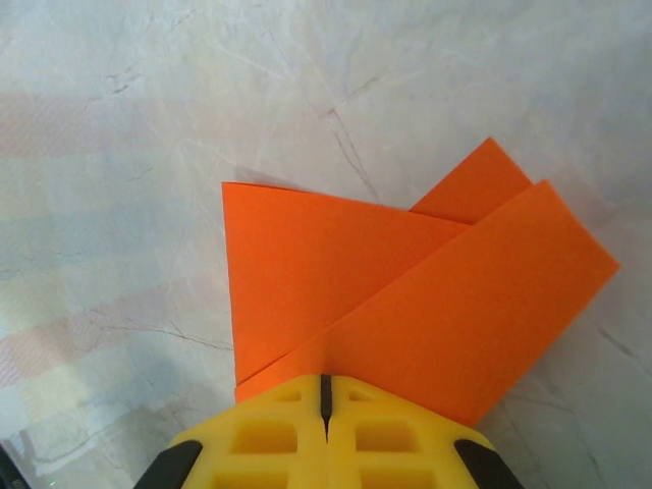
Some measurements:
Range to the paper near [368, 292]? In inches, please. Roughly is fine. 3
